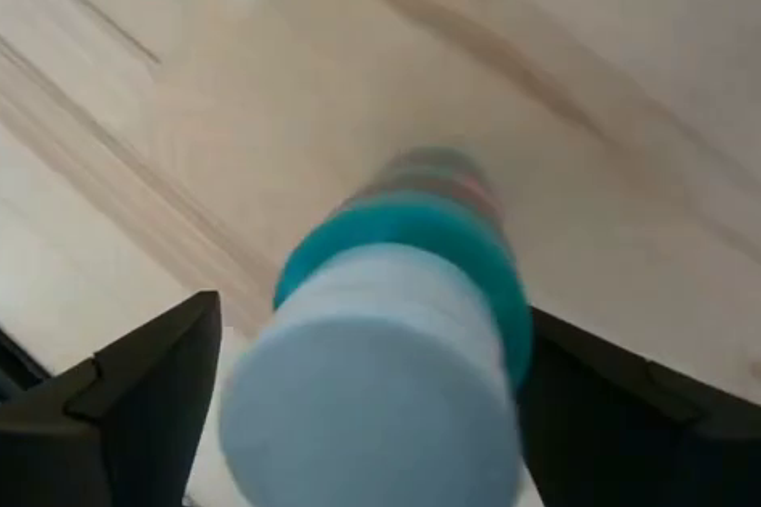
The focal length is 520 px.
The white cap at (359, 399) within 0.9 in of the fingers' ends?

no

